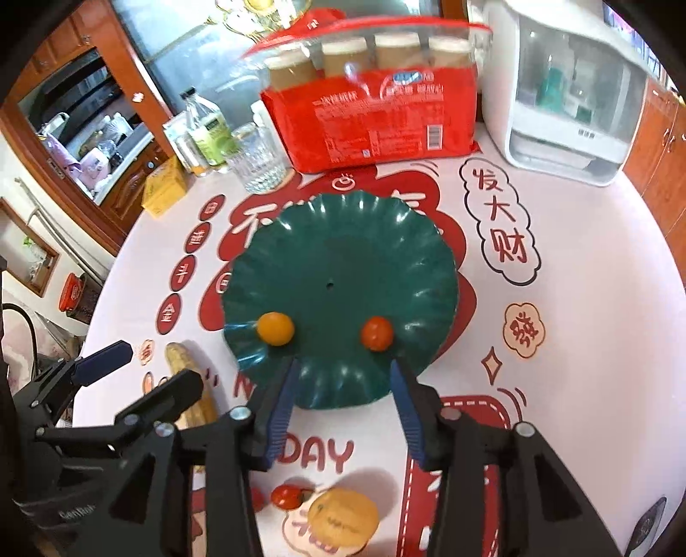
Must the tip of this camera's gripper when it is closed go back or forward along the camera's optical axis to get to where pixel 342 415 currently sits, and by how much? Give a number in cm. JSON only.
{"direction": "forward", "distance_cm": 8.6}

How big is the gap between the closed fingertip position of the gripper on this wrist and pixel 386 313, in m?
0.121

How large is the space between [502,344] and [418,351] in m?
0.087

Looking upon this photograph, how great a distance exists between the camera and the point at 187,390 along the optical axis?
0.107 metres

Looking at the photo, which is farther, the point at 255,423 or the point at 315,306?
the point at 315,306

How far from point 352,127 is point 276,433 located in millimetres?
345

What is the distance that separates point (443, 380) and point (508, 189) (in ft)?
0.902

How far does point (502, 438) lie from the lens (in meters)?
0.066

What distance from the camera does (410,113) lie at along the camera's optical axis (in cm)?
27.1

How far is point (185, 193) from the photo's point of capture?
46.5cm

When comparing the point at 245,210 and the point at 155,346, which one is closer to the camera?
the point at 155,346

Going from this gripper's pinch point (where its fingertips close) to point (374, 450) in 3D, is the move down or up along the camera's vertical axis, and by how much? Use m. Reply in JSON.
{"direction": "down", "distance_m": 0.097}

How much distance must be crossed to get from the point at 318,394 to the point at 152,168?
1657 mm

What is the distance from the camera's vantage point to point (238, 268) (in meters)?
0.286

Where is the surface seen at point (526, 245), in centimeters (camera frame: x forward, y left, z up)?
(24.8, -21.3, 5.8)

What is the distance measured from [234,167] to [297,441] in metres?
0.381

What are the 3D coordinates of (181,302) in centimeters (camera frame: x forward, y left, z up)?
(31.9, 22.9, -1.1)

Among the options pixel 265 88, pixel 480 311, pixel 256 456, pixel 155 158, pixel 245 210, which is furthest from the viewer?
pixel 155 158

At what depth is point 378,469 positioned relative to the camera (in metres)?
0.186

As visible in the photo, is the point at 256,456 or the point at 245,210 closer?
the point at 256,456

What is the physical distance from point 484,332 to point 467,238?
0.111 m

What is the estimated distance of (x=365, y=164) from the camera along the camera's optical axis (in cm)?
35.4

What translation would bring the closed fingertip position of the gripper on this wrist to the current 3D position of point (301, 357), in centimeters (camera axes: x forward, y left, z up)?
(11.2, 4.1, -2.3)

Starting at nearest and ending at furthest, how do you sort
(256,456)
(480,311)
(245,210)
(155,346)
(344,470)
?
(256,456) < (344,470) < (480,311) < (155,346) < (245,210)

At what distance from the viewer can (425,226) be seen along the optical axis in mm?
257

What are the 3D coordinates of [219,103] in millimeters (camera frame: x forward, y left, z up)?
(400, 266, 409)

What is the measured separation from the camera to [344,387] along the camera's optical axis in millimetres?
210
